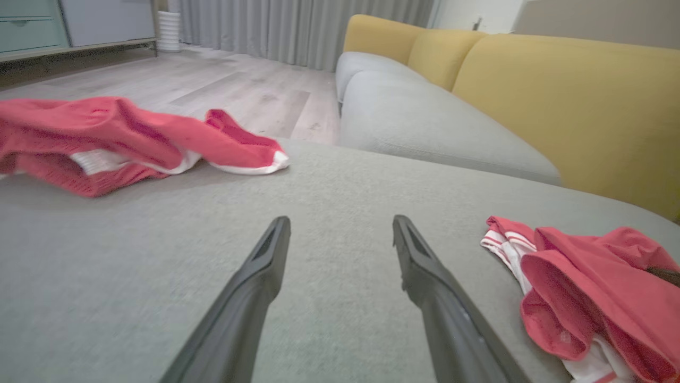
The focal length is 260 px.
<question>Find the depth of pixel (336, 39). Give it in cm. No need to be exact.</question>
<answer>317</answer>
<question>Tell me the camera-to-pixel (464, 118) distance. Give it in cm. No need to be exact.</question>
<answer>78</answer>
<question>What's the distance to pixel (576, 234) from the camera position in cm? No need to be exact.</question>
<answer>30</answer>
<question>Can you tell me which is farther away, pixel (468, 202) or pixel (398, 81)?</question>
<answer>pixel (398, 81)</answer>
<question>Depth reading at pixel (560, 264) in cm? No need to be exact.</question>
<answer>17</answer>
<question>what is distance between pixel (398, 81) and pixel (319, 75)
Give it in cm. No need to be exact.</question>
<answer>204</answer>
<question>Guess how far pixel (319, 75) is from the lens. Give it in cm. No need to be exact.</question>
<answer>292</answer>
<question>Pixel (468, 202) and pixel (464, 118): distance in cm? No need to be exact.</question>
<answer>57</answer>
